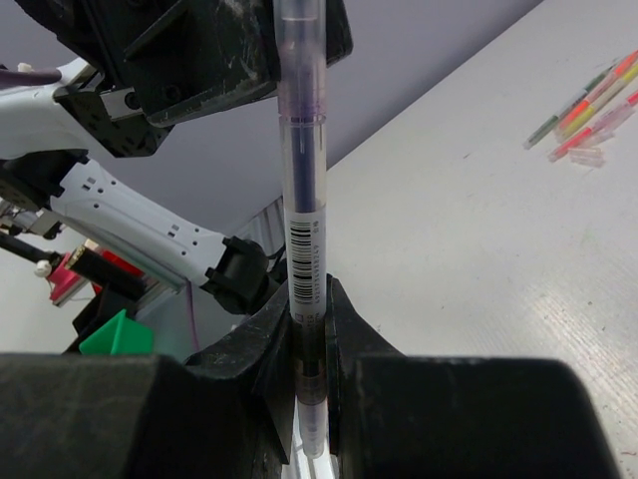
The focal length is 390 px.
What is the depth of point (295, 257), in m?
0.094
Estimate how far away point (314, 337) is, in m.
0.087
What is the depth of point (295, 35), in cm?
6.9
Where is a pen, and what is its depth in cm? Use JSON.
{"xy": [581, 95], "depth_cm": 50.1}
